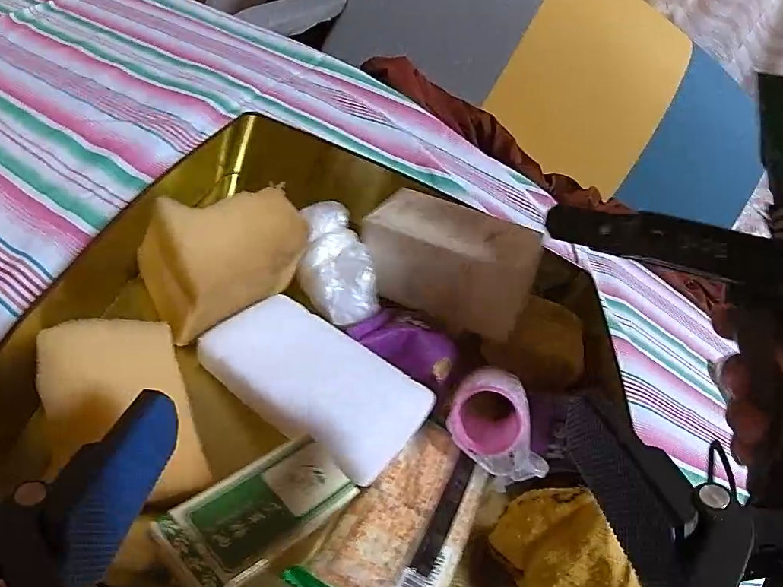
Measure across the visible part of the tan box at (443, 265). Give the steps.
True size ~ 9.9 cm
Edges: (361, 238), (529, 294)
Size in pixels = sqrt((529 - 361)**2 + (294 - 238)**2) = 177 px
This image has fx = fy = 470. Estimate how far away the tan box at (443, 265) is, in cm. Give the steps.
Depth = focal length * true size / size in pixels = 470 * 9.9 / 177 = 26.3 cm
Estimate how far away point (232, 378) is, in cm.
18.9
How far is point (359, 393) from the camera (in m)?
0.196
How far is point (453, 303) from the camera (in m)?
0.257
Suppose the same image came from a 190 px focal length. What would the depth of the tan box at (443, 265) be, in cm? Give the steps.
Depth = focal length * true size / size in pixels = 190 * 9.9 / 177 = 10.6 cm
